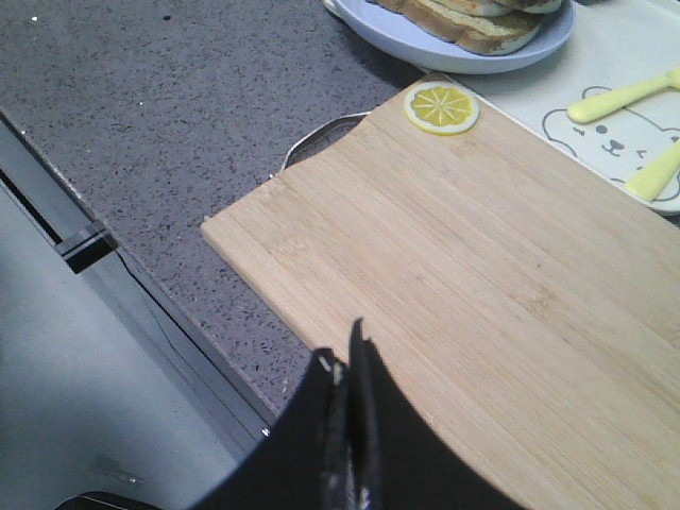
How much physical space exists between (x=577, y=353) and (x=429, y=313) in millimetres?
86

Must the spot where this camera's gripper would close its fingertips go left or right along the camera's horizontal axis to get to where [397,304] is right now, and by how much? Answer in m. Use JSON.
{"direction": "right", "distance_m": 0.034}

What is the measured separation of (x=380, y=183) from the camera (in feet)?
1.217

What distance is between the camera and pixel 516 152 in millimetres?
394

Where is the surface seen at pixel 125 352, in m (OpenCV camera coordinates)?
(-0.481, 0.250, 1.202)

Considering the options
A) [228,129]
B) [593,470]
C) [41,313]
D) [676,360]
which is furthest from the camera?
[41,313]

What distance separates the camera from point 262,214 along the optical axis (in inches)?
13.76

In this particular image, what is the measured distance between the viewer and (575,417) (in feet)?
0.931

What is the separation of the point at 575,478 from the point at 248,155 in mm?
295

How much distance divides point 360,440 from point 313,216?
27.2cm

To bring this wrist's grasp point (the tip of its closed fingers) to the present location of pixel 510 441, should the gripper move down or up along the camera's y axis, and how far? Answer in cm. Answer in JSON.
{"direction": "down", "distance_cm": 7.2}

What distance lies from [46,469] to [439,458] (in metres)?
1.231

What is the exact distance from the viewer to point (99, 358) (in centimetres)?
118.9

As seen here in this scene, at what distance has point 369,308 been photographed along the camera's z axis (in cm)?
31.7

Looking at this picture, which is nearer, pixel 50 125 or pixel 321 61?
pixel 50 125

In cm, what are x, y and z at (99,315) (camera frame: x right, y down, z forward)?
(-56.1, 17.1, 124.6)

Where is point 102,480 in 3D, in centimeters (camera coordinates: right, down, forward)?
(-46.6, 47.4, 105.2)

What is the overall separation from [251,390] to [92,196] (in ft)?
0.595

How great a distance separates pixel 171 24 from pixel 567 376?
1.421ft

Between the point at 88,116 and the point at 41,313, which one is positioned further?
the point at 41,313

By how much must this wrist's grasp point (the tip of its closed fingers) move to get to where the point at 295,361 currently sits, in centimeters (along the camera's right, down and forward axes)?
(-2.7, 3.9, 19.4)

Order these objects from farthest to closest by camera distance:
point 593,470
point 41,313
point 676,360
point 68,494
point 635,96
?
point 41,313 > point 68,494 > point 635,96 > point 676,360 > point 593,470

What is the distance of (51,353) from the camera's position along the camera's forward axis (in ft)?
3.902

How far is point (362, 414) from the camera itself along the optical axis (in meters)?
0.084

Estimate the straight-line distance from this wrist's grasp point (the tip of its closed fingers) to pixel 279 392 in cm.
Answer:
19.5

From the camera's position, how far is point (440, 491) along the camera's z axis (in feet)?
0.207

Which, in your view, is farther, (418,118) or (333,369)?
(418,118)
